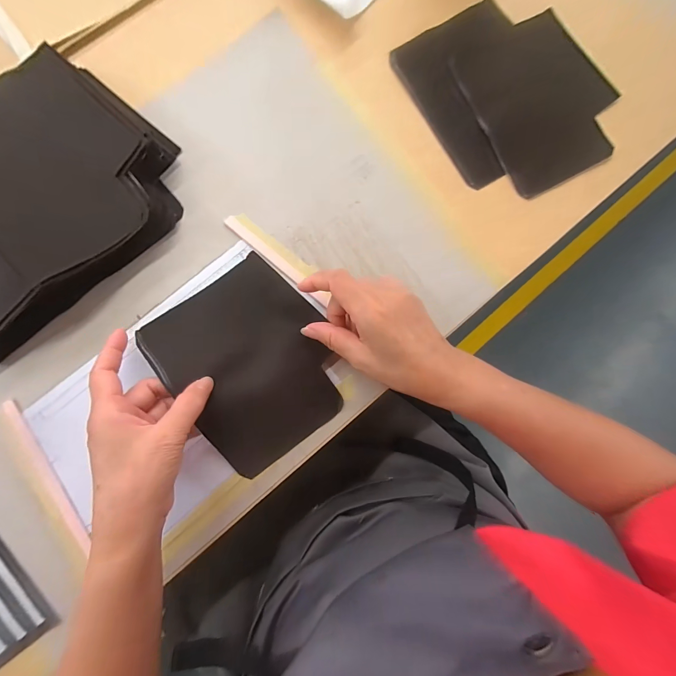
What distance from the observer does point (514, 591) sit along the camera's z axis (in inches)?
8.11

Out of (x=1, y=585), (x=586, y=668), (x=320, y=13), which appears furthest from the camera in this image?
(x=320, y=13)

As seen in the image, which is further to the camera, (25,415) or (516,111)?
(516,111)

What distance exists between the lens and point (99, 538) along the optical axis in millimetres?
225

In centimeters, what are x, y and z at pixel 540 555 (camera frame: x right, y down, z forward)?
(14.2, 15.2, 24.2)

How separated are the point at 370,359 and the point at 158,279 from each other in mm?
214

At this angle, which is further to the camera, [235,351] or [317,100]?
[317,100]

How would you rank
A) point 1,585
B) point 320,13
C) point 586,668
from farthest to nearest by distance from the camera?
point 320,13
point 1,585
point 586,668

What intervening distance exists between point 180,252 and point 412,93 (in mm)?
285

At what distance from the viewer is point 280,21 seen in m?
0.34

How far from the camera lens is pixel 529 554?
24.6cm

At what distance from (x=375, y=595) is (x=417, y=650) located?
4.9 centimetres

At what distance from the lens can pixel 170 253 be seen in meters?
0.32

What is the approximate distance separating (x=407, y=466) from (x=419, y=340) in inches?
8.79

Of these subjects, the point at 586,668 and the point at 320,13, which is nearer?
the point at 586,668

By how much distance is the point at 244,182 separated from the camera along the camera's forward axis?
1.107ft

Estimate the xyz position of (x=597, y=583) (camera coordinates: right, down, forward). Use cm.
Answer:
(15.4, 14.6, 20.6)

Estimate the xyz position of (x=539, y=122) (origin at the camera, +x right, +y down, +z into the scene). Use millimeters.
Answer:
(210, -226, 355)

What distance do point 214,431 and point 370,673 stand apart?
199 millimetres

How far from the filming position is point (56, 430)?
0.31m

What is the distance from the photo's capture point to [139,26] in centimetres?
32.5

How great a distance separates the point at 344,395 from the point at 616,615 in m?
0.22

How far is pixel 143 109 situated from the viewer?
12.67 inches
